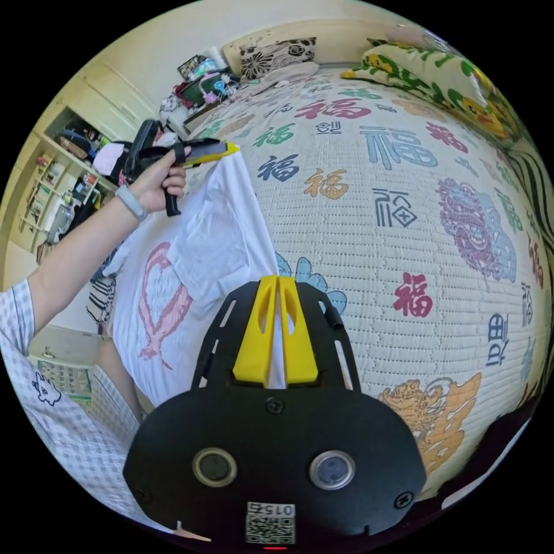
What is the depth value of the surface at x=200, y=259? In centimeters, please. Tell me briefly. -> About 22.3 cm from the camera.
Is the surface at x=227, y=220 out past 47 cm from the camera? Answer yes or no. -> no
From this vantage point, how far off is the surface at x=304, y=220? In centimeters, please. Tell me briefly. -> Close to 17.8 cm.
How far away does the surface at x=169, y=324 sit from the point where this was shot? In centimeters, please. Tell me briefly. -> Somewhere near 22.1 cm.
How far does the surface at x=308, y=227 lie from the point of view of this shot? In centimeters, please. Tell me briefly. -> Estimated at 17.4 cm.
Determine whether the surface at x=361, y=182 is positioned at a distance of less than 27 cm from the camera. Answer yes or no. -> yes
